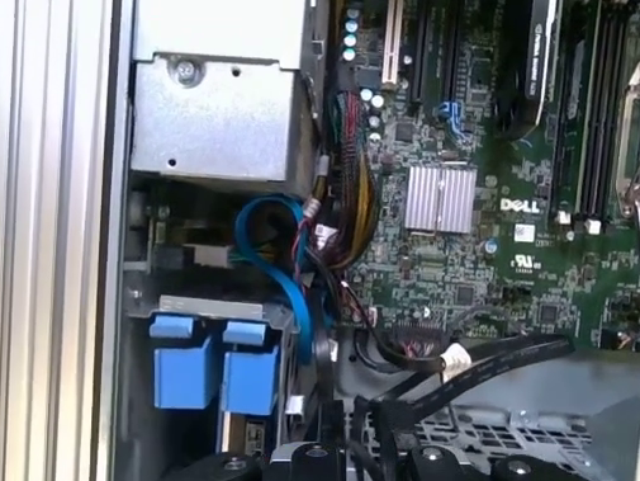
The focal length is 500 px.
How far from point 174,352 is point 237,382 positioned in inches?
1.16

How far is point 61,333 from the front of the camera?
37.2 centimetres

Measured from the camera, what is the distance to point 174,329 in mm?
204

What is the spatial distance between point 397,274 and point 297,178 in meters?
0.131

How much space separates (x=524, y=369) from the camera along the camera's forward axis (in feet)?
1.150

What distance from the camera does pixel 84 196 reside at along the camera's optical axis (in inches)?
14.59

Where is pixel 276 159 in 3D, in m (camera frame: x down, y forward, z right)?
(-0.031, 0.197, -0.017)

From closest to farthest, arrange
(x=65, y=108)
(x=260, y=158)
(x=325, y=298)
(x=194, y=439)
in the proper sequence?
(x=260, y=158) < (x=325, y=298) < (x=194, y=439) < (x=65, y=108)

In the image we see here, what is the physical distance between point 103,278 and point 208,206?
78 millimetres

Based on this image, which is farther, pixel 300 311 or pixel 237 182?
pixel 300 311

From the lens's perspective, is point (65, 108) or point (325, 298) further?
point (65, 108)

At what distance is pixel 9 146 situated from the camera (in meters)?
0.372

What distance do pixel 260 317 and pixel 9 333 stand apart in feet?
0.884

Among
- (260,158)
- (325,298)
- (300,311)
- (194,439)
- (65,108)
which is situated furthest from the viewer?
(65,108)

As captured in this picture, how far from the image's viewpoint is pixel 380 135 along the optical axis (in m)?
0.338

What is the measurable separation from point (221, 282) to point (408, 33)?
202 mm

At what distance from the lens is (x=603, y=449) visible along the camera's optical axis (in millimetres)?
287

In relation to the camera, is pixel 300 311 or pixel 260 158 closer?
pixel 260 158

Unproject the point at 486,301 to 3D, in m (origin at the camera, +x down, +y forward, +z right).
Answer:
(0.041, 0.336, 0.112)

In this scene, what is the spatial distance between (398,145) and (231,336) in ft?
0.627

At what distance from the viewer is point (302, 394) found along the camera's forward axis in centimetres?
27.2

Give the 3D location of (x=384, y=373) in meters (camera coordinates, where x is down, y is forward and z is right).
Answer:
(0.093, 0.345, 0.045)

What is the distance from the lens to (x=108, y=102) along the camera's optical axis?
196mm
